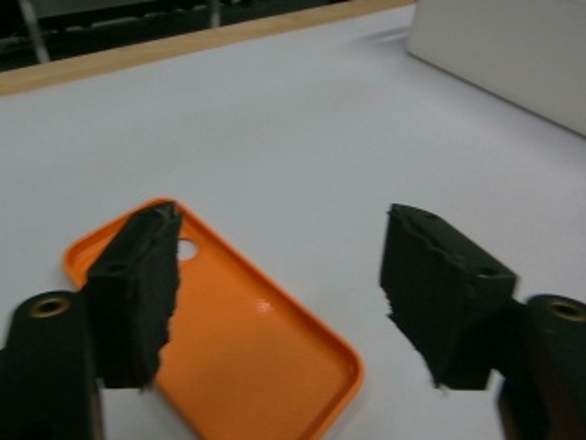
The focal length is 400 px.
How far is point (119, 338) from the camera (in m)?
0.076
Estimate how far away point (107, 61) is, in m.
0.433
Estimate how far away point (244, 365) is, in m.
0.182
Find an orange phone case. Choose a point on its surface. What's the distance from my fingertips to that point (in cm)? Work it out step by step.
Where the fingertips would meet: at (281, 243), depth ≈ 11.2 cm
Orange phone case: at (260, 378), depth ≈ 17.8 cm
Ahead = object depth − fingertip depth = 17.8 − 11.2 = 6.6 cm
Right of the fingertips ≈ -0.3 cm
Down from the fingertips ≈ 6.5 cm
Straight-line distance = √(ahead² + right² + down²) = √(6.6² + (-0.3)² + 6.5²) = 9.3 cm
